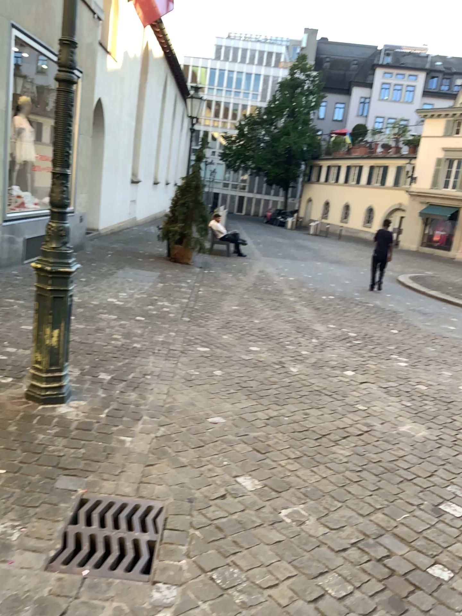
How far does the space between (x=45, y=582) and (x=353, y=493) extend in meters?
1.50

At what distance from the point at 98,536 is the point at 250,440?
120cm

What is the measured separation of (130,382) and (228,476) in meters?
1.34

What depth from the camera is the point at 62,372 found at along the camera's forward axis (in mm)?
3424

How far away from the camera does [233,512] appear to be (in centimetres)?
224

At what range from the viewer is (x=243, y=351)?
193 inches

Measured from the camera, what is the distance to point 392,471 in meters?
2.86

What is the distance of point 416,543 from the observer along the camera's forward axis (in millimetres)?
2221

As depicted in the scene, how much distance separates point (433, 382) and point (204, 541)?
11.0ft

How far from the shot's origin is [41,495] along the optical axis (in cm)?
215

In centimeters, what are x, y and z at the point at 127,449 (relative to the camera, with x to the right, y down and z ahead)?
(-53, 77, 266)

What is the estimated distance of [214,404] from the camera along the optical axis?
349 centimetres

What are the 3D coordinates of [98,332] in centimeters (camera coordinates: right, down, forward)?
(-123, 29, 481)

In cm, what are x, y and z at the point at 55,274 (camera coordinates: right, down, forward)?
(-101, -15, 297)

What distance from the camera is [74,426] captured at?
283 cm

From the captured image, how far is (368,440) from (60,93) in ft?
9.00

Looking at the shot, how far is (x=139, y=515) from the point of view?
2.14 m

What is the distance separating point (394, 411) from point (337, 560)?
2.00m
